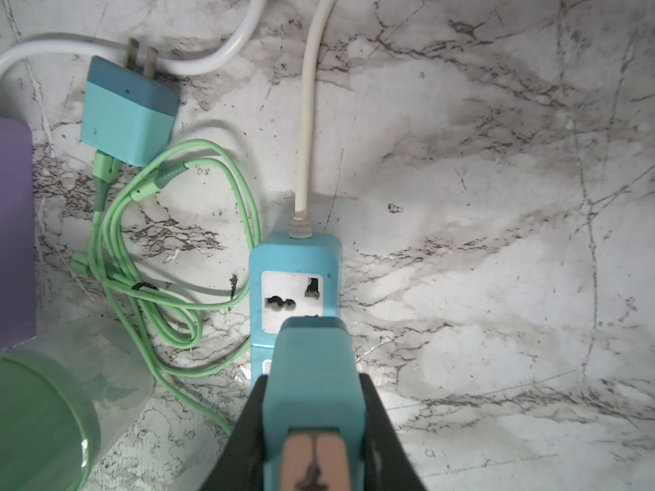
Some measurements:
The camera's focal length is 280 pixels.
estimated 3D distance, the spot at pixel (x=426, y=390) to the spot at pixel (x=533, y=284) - 0.09 metres
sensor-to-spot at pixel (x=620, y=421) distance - 0.17 metres
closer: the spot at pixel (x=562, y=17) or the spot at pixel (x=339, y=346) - the spot at pixel (x=339, y=346)
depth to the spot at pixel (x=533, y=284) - 0.16 metres
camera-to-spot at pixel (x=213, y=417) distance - 0.20 metres
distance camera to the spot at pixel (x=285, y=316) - 0.15 metres
